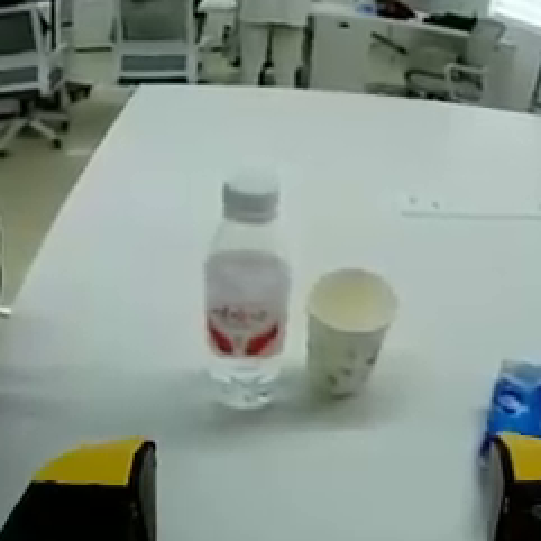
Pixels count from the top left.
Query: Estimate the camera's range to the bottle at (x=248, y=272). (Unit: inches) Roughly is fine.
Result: 11 inches
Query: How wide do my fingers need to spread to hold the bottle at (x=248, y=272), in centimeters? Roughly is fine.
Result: 5 centimeters
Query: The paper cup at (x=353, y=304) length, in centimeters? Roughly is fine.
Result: 10 centimeters
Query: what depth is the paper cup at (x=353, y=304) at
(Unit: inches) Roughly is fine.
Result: 13 inches
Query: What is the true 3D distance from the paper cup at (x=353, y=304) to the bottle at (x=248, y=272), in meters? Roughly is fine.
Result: 0.10 meters
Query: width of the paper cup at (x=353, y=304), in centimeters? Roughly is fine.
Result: 5 centimeters
